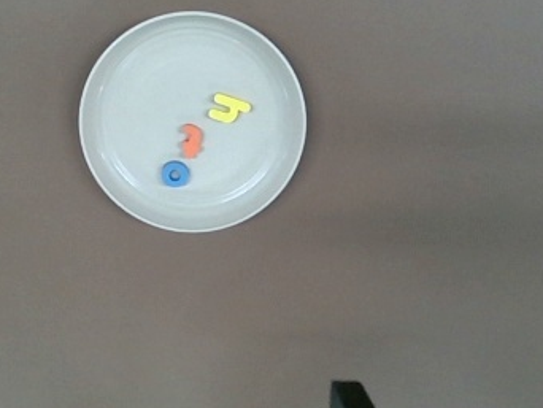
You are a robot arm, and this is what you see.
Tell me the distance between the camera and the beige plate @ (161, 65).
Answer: 52.9 cm
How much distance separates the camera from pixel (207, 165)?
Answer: 56.6 cm
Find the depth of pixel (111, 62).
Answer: 51.5 cm
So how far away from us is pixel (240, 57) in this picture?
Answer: 53.2 cm
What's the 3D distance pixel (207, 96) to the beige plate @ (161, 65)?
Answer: 4.9 cm
